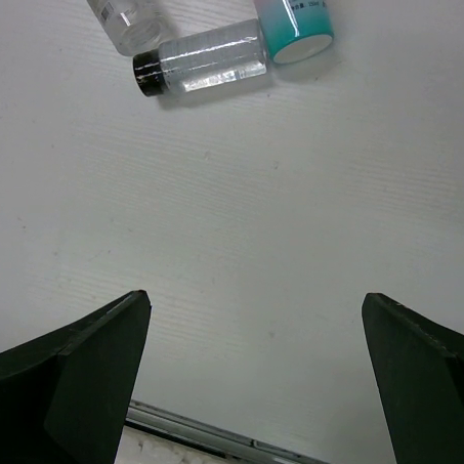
**Which way, right or left, must a person slide the black cap @ <149, 74> in this image to put it in line with the gripper?**
right

**Which way along the left-right axis of the frame is the bottle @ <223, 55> from the hand?**
left

